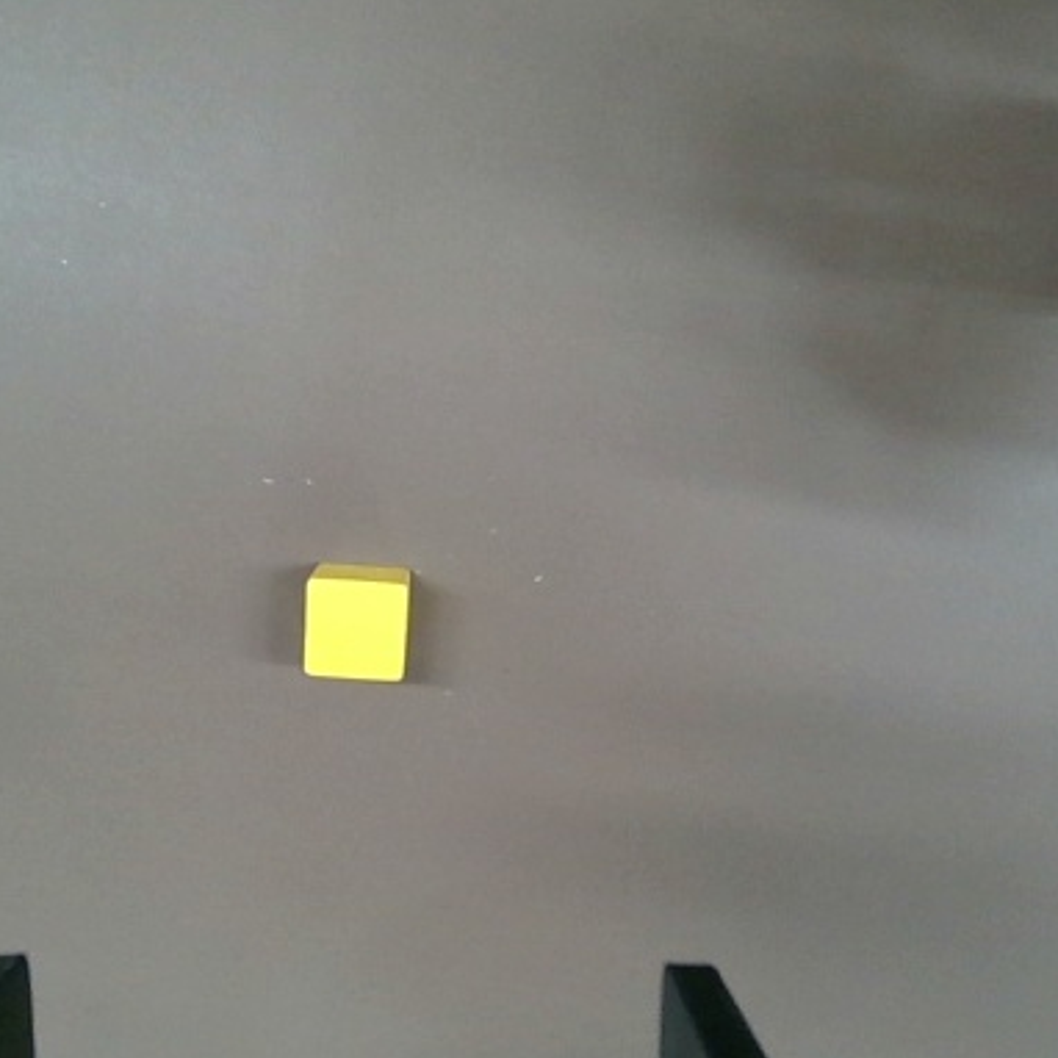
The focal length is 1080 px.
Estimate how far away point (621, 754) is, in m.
0.590
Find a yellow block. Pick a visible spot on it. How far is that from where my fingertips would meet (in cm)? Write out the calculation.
Where the fingertips would meet: pixel (357, 989), depth ≈ 16.4 cm
Yellow block: pixel (355, 607), depth ≈ 52.6 cm
Forward = object depth − fingertip depth = 52.6 − 16.4 = 36.2 cm
Right of the fingertips ≈ -2.5 cm
Down from the fingertips ≈ -5.6 cm
Straight-line distance = √(forward² + right² + down²) = √(36.2² + (-2.5)² + (-5.6)²) = 36.7 cm
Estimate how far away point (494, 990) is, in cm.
62.0
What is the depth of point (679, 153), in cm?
52.7
